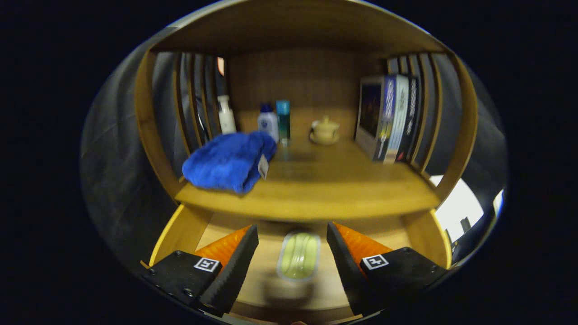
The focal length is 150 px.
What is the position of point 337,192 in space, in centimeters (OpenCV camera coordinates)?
(7.8, 4.8, 24.8)

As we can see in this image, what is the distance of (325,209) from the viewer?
21.5 centimetres

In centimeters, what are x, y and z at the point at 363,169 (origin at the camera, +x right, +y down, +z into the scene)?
(15.9, 0.3, 30.7)

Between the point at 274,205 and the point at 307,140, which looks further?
the point at 307,140

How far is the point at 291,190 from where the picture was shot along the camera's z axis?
0.259 meters

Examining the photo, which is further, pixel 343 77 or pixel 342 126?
pixel 342 126

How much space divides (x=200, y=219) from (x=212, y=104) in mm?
348

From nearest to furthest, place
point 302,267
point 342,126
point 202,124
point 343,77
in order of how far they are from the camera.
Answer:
point 302,267 < point 202,124 < point 343,77 < point 342,126

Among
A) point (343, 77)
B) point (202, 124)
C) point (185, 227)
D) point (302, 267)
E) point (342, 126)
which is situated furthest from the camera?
point (342, 126)

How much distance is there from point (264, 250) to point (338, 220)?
0.162m

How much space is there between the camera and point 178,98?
0.680 ft

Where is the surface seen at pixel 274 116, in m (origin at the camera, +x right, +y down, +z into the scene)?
(-0.051, -0.169, 0.396)

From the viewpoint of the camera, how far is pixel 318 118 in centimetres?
46.3

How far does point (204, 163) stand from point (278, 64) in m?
0.396

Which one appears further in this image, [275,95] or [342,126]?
[342,126]

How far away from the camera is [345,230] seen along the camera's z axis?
11.9 cm

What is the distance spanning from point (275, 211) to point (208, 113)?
33.7cm

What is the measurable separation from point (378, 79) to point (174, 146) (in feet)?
3.466

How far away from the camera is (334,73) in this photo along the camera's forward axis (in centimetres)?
35.6

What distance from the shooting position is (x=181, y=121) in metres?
0.237

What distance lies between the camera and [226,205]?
227mm

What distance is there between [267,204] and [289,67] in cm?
44.7

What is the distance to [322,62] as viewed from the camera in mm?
335
